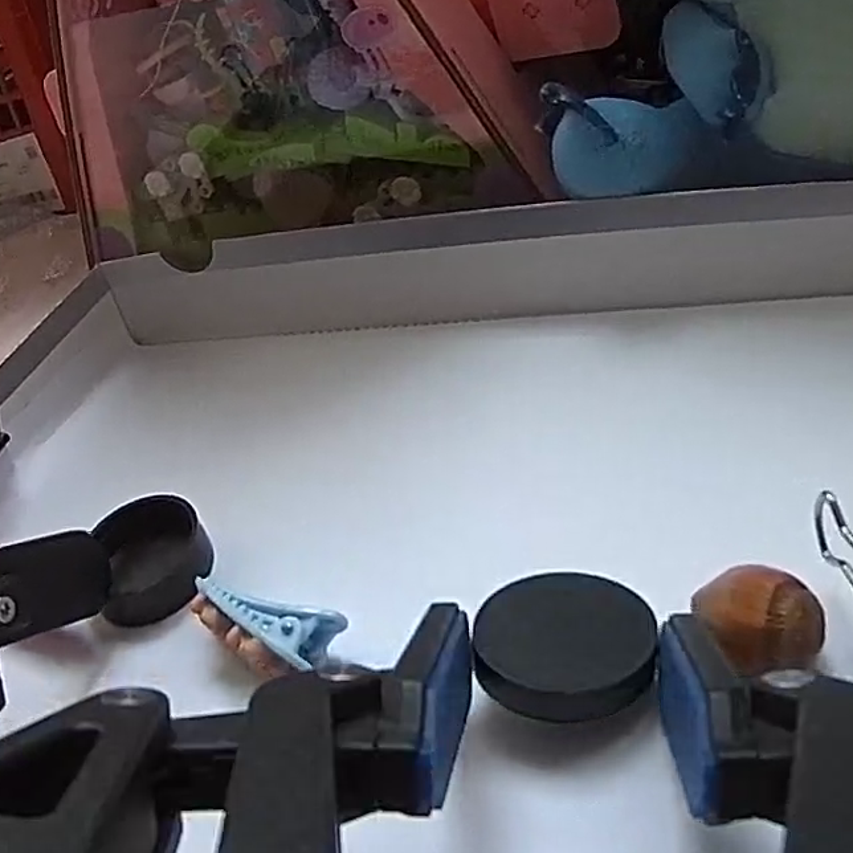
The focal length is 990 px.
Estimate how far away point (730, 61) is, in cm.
24.9
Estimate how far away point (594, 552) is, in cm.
20.5
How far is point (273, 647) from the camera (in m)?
0.180
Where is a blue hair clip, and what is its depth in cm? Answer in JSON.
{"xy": [276, 631], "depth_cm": 18.3}
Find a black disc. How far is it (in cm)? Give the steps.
Pixel: (566, 649)
Opposite edges: (564, 572), (564, 725)
Size in pixels = 725 − 572 = 153 px
Actual size ≈ 2.6 cm
Depth = focal length × actual size / size in pixels = 990 × 2.6 / 153 = 16.8 cm
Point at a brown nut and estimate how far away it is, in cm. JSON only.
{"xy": [756, 605], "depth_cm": 16.5}
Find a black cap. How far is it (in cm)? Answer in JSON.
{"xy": [156, 555], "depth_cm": 21.5}
